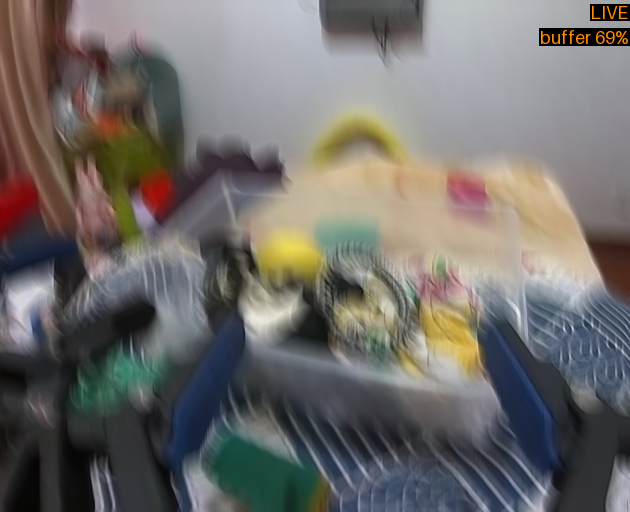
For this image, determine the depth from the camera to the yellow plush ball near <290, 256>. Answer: about 0.25 meters
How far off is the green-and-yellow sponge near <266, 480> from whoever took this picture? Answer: about 0.17 meters
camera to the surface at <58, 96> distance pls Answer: about 1.50 meters
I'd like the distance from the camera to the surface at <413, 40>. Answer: about 1.26 meters
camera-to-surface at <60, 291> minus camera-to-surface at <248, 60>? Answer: about -0.84 meters
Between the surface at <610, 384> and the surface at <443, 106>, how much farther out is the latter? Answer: about 1.20 meters
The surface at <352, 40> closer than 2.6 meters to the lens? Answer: yes
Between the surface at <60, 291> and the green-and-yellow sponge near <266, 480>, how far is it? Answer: about 0.72 meters
